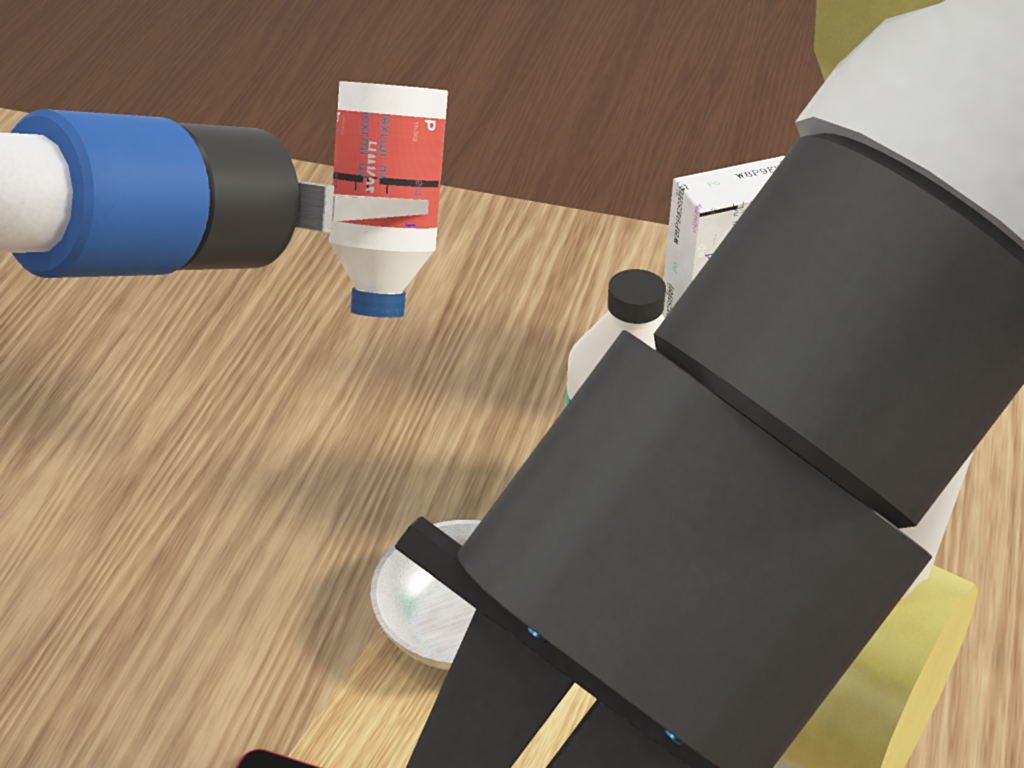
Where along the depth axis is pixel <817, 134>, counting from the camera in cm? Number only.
32
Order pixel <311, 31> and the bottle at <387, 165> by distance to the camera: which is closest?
bottle at <387, 165>
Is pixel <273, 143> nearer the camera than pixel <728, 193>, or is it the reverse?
pixel <273, 143>
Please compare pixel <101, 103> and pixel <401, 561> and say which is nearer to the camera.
pixel <401, 561>
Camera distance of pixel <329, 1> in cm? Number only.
330
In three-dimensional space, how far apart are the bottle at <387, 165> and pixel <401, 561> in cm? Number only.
22
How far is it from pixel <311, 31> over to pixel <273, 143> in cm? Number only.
253
